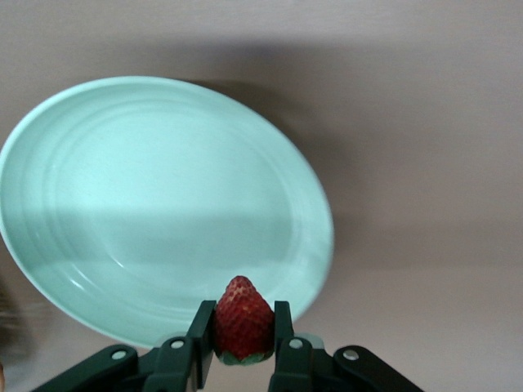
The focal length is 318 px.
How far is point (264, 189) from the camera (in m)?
0.196
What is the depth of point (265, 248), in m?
0.217
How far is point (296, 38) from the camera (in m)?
0.161
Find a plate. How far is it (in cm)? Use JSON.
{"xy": [156, 205], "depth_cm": 20.6}
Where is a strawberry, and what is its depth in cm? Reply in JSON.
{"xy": [243, 316], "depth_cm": 13.9}
